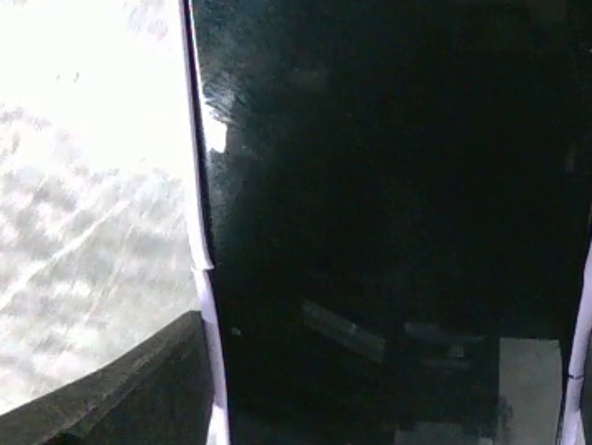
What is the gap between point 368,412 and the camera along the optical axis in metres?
0.152

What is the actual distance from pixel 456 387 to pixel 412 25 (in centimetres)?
7.3

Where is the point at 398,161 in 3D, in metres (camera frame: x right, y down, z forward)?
(0.019, -0.011, 0.129)

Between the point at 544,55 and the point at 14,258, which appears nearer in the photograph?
the point at 544,55

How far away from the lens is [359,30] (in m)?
0.121

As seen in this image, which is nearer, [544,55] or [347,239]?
[544,55]

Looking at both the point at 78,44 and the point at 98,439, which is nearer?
the point at 98,439

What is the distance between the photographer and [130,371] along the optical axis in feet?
0.377

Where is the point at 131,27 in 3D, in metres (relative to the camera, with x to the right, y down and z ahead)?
(-0.028, -0.035, 0.137)

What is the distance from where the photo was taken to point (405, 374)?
0.479 ft

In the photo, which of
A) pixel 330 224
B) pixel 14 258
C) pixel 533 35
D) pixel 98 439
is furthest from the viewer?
pixel 14 258

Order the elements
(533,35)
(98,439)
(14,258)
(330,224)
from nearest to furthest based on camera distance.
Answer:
1. (98,439)
2. (533,35)
3. (330,224)
4. (14,258)

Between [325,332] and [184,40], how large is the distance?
0.200ft

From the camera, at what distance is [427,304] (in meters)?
0.139

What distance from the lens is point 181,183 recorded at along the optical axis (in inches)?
5.83

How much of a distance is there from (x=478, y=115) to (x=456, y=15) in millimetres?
17

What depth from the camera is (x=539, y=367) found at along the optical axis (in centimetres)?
14.0

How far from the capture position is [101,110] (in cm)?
14.5

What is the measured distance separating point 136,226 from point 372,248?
50 mm

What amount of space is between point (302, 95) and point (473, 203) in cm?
3.6

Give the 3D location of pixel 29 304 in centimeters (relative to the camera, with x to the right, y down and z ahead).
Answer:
(-5.7, 1.8, 17.0)

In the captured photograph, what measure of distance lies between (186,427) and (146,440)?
0.017m

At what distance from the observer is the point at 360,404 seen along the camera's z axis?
0.151 m
